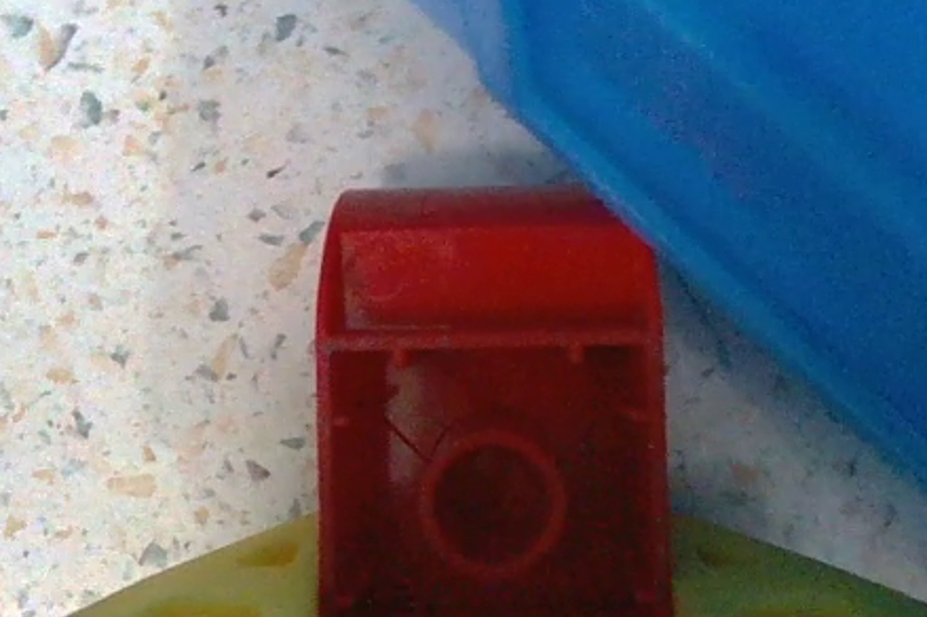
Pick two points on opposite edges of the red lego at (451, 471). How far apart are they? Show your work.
True size ≈ 3.1 cm
Edge pixels: (320, 473), (665, 469)
Size in pixels = sqrt((665 - 320)^2 + (473 - 469)^2) = 345 px
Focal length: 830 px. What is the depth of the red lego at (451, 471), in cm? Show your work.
Depth = focal length * true size / size in pixels = 830 * 3.1 / 345 = 7.5 cm
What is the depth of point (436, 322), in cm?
7.8
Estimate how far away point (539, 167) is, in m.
0.099
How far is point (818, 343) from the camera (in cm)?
6.8
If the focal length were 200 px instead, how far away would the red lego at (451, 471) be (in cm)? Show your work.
Depth = focal length * true size / size in pixels = 200 * 3.1 / 345 = 1.8 cm
